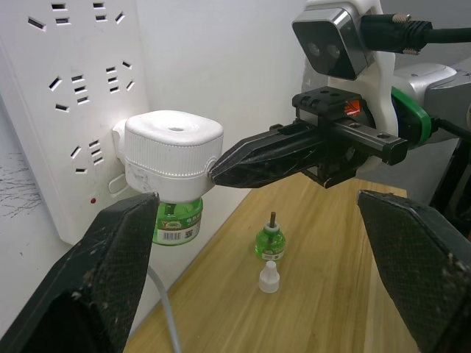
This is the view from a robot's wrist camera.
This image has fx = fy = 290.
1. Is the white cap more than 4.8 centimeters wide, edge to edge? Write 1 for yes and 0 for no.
0
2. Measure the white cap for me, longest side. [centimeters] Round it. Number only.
4
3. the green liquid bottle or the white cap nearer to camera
green liquid bottle
